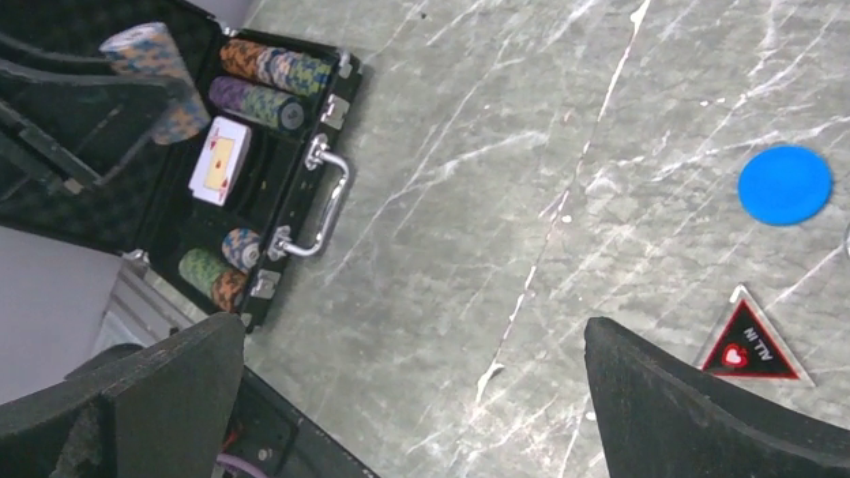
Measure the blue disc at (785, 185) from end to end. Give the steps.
Real size ≈ 5.1 cm
Endpoints: (785, 145), (785, 225)
Size in pixels = 225 - 145 = 80 px
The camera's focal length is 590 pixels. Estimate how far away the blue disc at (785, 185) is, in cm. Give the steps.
Depth = focal length × real size / size in pixels = 590 × 5.1 / 80 = 37.6 cm
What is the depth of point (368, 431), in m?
0.51
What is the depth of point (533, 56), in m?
0.49
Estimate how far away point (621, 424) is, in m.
0.12
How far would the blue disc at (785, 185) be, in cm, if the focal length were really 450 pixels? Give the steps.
Depth = focal length × real size / size in pixels = 450 × 5.1 / 80 = 28.7 cm
